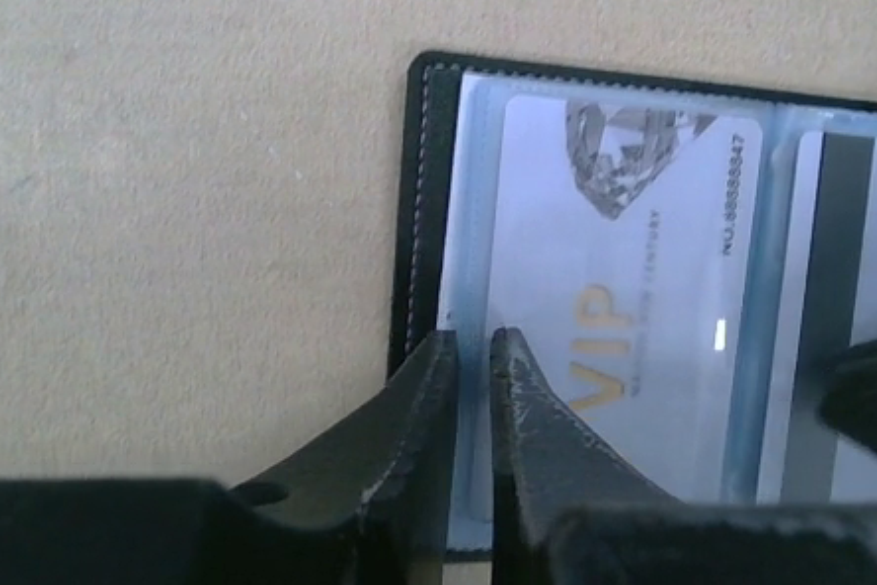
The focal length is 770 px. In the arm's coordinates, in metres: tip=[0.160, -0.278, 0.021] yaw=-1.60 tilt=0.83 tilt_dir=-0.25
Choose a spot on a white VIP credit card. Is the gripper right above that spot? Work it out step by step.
White VIP credit card: at (621, 222)
Going straight down, the gripper lands at: (471, 345)
Offset right in the picture: about 0.030 m
Offset up in the picture: about 0.024 m
Picture right, in the arm's axes = (cos(yaw), sin(yaw)) = (cos(-1.60), sin(-1.60)) = (-0.029, -1.000)
Picture up, in the arm's axes = (-sin(yaw), cos(yaw)) = (1.000, -0.029)
Move = offset right * picture right + offset up * picture up = 0.030 * (-0.029, -1.000) + 0.024 * (1.000, -0.029) = (0.023, -0.031) m
Goal = tip + move = (0.160, -0.278) + (0.023, -0.031) = (0.183, -0.309) m
Length of the move = sqrt(0.023^2 + (-0.031)^2) = 0.039 m
Lined up (within 0.02 m)? 0.039 >= 0.02, so no
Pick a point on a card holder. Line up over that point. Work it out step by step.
Card holder: at (688, 240)
Going straight down, the gripper lands at: (471, 345)
Offset right in the picture: about 0.045 m
Offset up in the picture: about 0.020 m
Picture right, in the arm's axes = (cos(yaw), sin(yaw)) = (cos(-1.60), sin(-1.60)) = (-0.029, -1.000)
Picture up, in the arm's axes = (-sin(yaw), cos(yaw)) = (1.000, -0.029)
Move = offset right * picture right + offset up * picture up = 0.045 * (-0.029, -1.000) + 0.020 * (1.000, -0.029) = (0.019, -0.046) m
Goal = tip + move = (0.160, -0.278) + (0.019, -0.046) = (0.179, -0.324) m
Length of the move = sqrt(0.019^2 + (-0.046)^2) = 0.050 m
Lined up already (within 0.02 m)? 0.050 >= 0.02, so no
